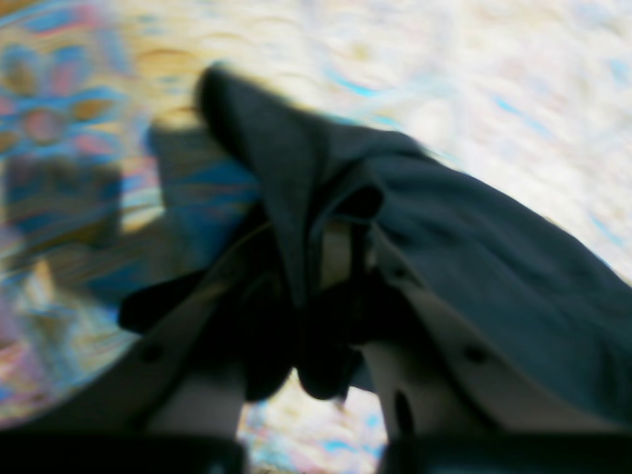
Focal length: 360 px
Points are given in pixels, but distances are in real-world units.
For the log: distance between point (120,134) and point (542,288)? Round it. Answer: 11 in
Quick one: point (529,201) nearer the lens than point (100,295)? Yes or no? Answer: no
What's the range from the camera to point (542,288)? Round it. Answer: 10 in
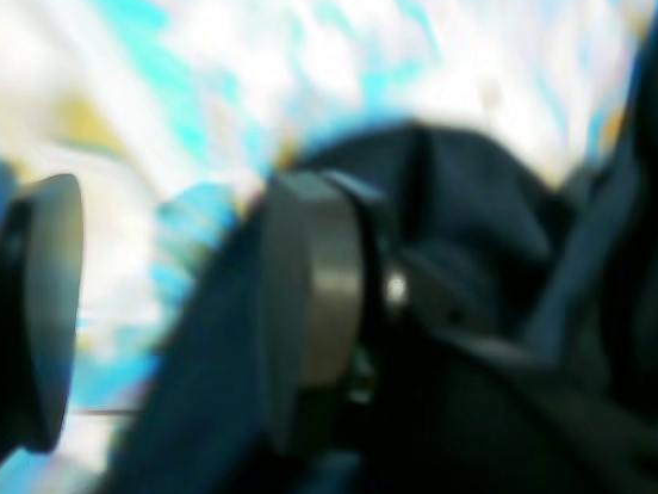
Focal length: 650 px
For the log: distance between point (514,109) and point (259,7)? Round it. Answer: 3 in
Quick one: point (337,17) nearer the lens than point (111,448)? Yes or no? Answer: no
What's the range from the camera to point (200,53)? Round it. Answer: 5 in
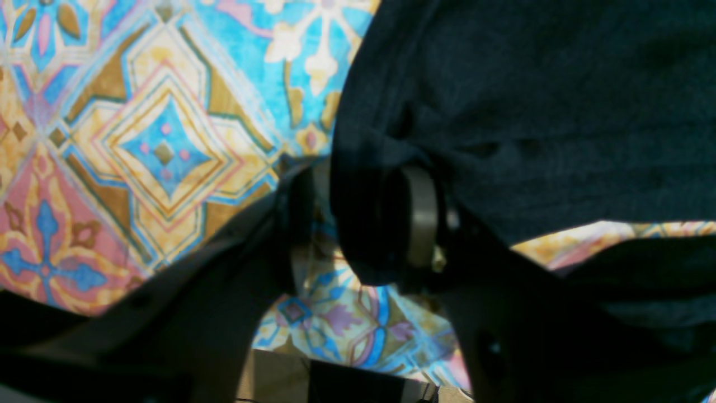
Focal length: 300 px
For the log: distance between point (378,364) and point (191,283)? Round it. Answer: 4 in
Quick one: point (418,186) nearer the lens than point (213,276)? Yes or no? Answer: no
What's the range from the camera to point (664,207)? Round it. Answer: 4 in
